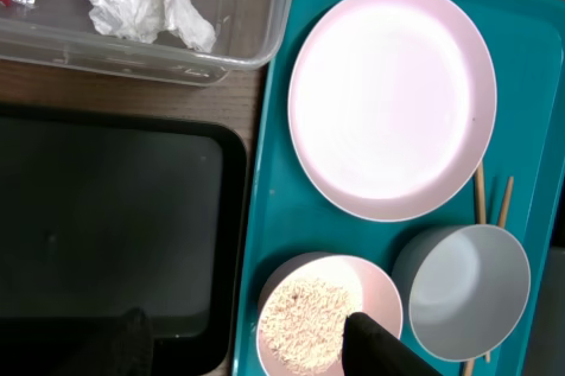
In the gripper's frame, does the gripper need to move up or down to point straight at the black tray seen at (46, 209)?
down
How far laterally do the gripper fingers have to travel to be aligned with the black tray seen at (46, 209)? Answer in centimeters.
left by 14.8
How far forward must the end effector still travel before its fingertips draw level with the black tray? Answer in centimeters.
17.5
